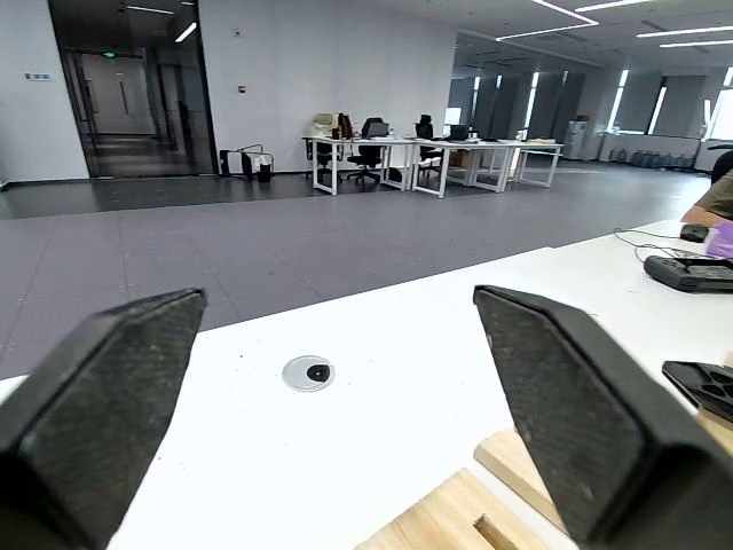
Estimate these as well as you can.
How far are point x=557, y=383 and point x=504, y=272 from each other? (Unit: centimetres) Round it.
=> 74 centimetres
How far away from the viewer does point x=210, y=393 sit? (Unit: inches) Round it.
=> 14 inches
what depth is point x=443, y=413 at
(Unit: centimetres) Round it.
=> 36 centimetres
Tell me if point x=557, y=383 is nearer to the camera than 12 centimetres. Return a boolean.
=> True
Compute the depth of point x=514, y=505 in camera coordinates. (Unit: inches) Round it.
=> 11 inches
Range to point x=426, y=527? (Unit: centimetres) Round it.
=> 23 centimetres
